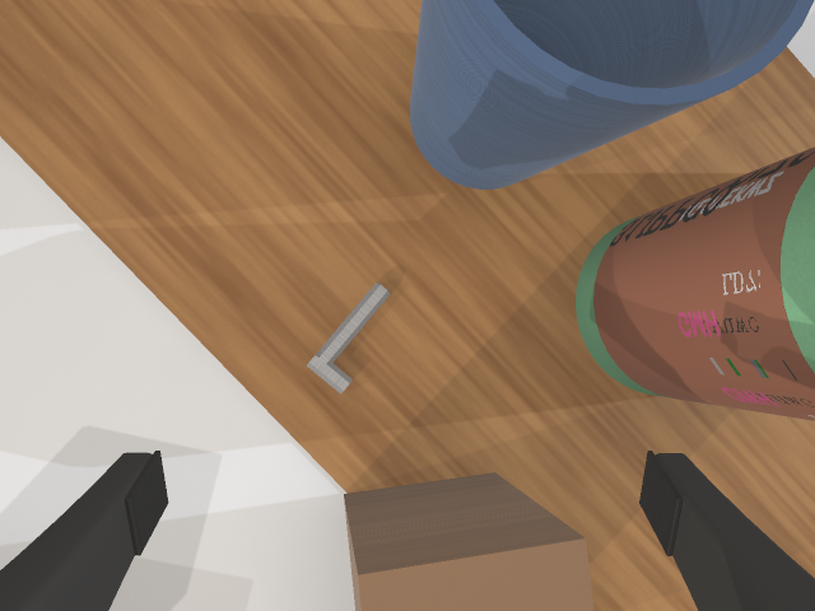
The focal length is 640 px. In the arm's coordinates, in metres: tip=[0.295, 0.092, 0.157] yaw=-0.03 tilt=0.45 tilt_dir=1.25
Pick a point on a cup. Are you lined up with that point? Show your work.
Cup: at (557, 111)
Where the gripper would land: (366, 418)
Offset right in the picture ≈ 0.029 m
Offset up in the picture ≈ 0.071 m
Picture right, in the arm's axes = (cos(yaw), sin(yaw)) = (cos(-0.03), sin(-0.03)) = (1.000, -0.030)
Picture up, in the arm's axes = (-sin(yaw), cos(yaw)) = (0.030, 1.000)
Move = offset right * picture right + offset up * picture up = 0.029 * (1.000, -0.030) + 0.071 * (0.030, 1.000) = (0.031, 0.070) m
Goal = tip + move = (0.295, 0.092) + (0.031, 0.070) = (0.326, 0.162) m
Distance to move = sqrt(0.031^2 + 0.070^2) = 0.077 m
Lined up (within 0.02 m)? 0.077 >= 0.02, so no
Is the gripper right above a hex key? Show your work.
Hex key: at (344, 337)
Where the gripper would land: (366, 418)
Offset right in the picture ≈ -0.008 m
Offset up in the picture ≈ 0.027 m
Picture right, in the arm's axes = (cos(yaw), sin(yaw)) = (cos(-0.03), sin(-0.03)) = (1.000, -0.030)
Picture up, in the arm's axes = (-sin(yaw), cos(yaw)) = (0.030, 1.000)
Move = offset right * picture right + offset up * picture up = -0.008 * (1.000, -0.030) + 0.027 * (0.030, 1.000) = (-0.007, 0.027) m
Goal = tip + move = (0.295, 0.092) + (-0.007, 0.027) = (0.288, 0.119) m
Distance to move = sqrt((-0.007)^2 + 0.027^2) = 0.028 m
Lined up (within 0.02 m)? 0.028 >= 0.02, so no
